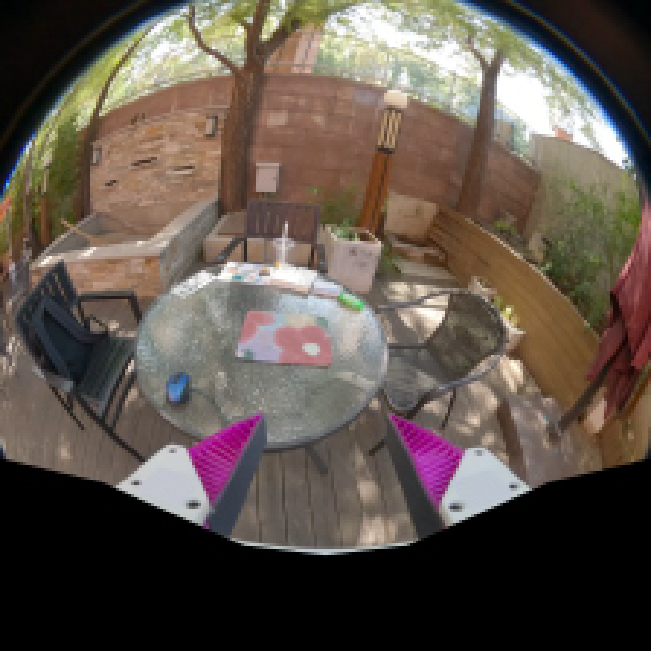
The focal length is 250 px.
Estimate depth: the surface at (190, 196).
2870 millimeters
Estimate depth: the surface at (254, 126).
2578 millimeters
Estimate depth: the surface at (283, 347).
693 millimeters
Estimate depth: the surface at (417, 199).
3347 millimeters
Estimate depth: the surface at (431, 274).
3097 millimeters
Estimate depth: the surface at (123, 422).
1010 millimeters
